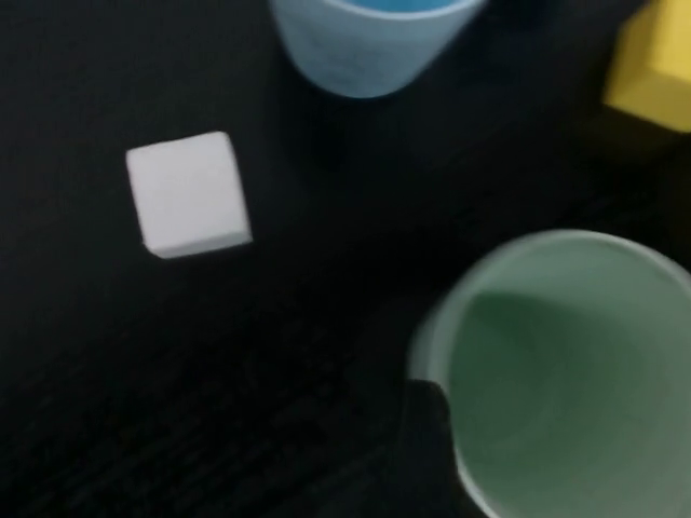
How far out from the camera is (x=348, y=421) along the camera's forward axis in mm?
250

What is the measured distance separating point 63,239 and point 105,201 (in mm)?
21

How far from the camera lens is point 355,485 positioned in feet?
0.81

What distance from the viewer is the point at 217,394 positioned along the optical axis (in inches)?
9.75

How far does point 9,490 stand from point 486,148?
0.23 metres

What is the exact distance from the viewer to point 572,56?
0.29 meters

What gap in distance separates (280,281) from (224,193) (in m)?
0.04

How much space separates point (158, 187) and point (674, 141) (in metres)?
0.22

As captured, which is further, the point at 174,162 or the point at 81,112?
the point at 81,112

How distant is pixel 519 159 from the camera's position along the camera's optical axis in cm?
27.8

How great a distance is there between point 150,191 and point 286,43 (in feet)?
0.27

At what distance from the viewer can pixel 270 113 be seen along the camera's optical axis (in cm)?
27.3

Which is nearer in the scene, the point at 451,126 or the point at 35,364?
the point at 35,364

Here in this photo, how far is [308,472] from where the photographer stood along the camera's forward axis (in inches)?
9.64

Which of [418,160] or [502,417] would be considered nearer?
[502,417]

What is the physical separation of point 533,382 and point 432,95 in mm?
127

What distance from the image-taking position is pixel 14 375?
243 millimetres

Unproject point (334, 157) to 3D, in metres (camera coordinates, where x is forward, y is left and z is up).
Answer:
(0.272, 0.006, 0.045)

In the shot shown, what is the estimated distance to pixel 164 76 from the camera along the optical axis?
0.27m

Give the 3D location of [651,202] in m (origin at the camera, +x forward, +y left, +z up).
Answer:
(0.279, -0.128, 0.027)

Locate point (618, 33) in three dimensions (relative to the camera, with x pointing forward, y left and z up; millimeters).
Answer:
(294, -120, 103)
